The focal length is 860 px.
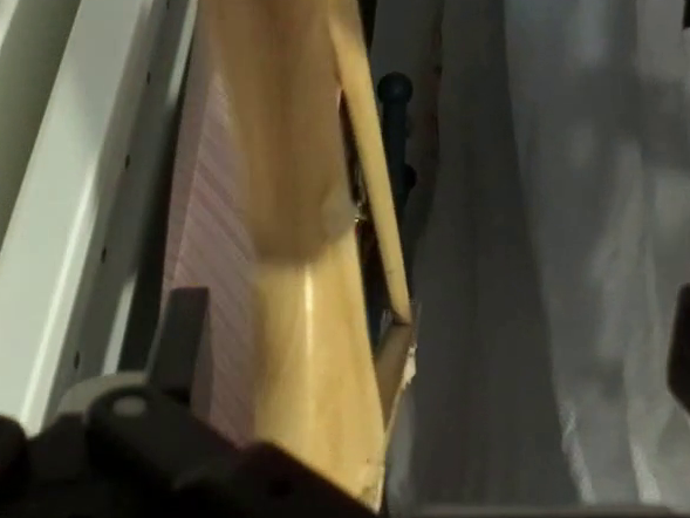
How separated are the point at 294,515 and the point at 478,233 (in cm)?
59.5

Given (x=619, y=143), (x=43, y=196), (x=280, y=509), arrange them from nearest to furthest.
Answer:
(x=280, y=509) → (x=43, y=196) → (x=619, y=143)

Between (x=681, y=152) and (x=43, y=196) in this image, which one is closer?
(x=43, y=196)

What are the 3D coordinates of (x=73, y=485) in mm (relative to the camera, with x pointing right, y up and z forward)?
(-35, -30, 111)

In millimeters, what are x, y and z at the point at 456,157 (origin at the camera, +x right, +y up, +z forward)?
(95, 88, 750)

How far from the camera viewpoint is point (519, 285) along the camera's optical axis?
1.929 feet

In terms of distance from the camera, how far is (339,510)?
89mm

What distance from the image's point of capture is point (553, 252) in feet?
1.656

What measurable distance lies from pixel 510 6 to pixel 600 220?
0.589ft

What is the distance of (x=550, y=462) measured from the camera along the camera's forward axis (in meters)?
0.484

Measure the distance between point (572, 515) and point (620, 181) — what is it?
15.78 inches

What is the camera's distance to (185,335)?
135mm

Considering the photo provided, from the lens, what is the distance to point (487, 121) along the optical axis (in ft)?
2.385

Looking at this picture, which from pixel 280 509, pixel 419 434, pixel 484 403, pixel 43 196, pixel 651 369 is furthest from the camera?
pixel 419 434

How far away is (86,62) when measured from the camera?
23.3 centimetres

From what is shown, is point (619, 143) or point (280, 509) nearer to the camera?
point (280, 509)

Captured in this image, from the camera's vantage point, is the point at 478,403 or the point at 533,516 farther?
the point at 478,403

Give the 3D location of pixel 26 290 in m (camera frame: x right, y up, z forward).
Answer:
(-0.077, -0.008, 0.202)

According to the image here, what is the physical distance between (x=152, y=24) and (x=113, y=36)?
0.084 ft

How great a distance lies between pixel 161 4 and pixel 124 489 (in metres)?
0.196

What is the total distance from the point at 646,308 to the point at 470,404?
0.200 meters

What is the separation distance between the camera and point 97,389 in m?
0.125

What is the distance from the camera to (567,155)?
1.690 ft
